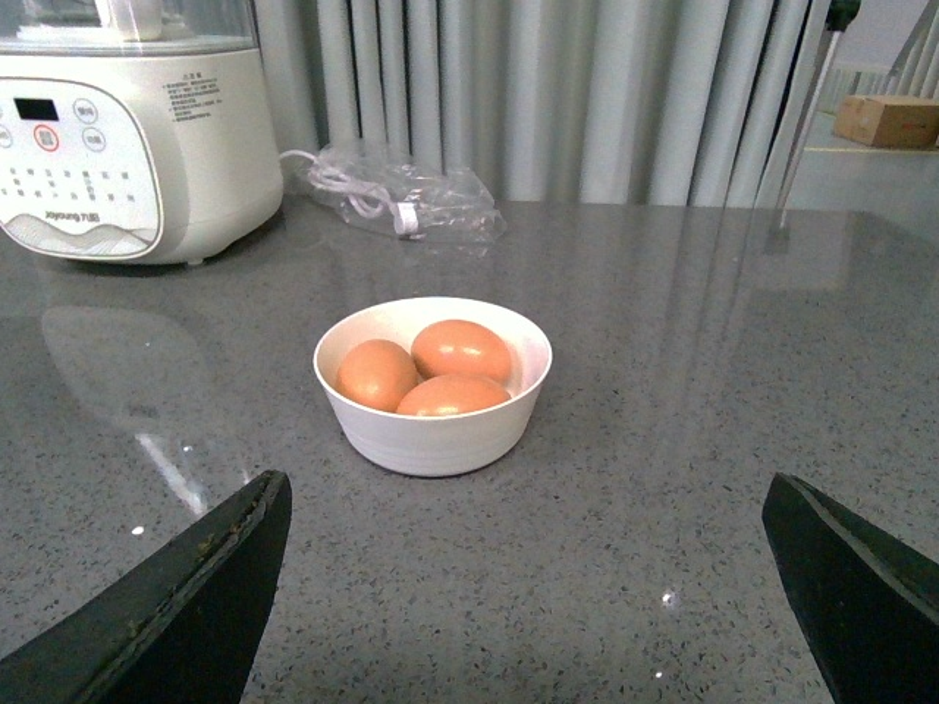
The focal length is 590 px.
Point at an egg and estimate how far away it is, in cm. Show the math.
Pixel: (448, 345)
Edge pixels: (411, 346), (509, 354)
Span in pixels = √((509 - 411)² + (354 - 346)²) = 98 px
Actual span ≈ 5.5 cm
Distance = focal length × actual span / span in pixels = 590 × 5.5 / 98 = 33.1 cm
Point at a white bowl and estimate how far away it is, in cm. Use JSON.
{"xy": [448, 446], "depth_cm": 25.8}
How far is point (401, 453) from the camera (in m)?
0.26
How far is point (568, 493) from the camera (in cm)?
27.3
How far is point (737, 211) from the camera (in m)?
0.67
